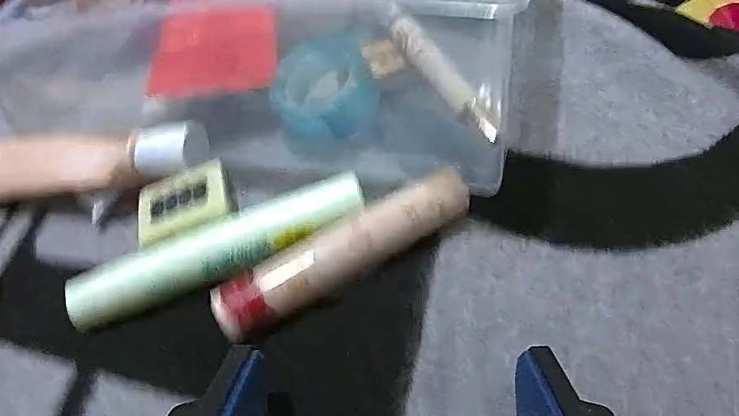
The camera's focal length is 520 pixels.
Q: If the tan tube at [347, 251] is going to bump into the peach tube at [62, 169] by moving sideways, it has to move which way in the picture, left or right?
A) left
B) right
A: A
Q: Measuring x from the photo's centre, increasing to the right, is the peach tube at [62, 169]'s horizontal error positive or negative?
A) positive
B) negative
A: B
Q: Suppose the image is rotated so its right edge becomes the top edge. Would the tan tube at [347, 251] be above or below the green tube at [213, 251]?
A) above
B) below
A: A
